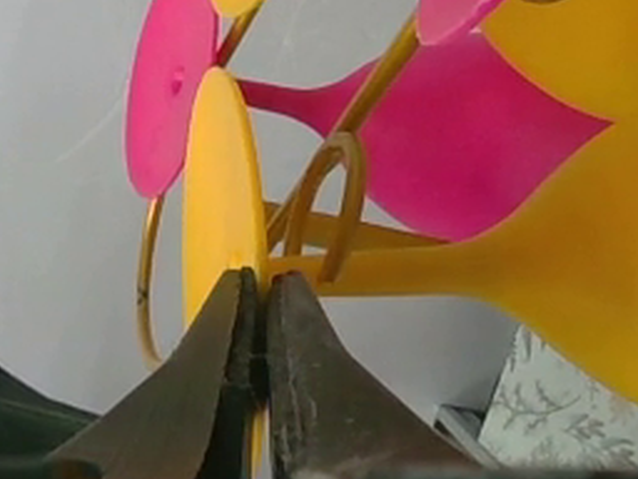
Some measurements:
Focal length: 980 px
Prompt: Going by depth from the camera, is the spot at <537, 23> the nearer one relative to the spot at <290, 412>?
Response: No

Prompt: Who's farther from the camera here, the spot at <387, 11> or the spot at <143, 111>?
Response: The spot at <387, 11>

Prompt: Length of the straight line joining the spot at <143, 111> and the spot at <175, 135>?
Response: Roughly 3.3cm

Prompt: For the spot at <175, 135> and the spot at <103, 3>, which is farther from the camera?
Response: The spot at <103, 3>

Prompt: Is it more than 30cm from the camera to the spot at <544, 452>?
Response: Yes

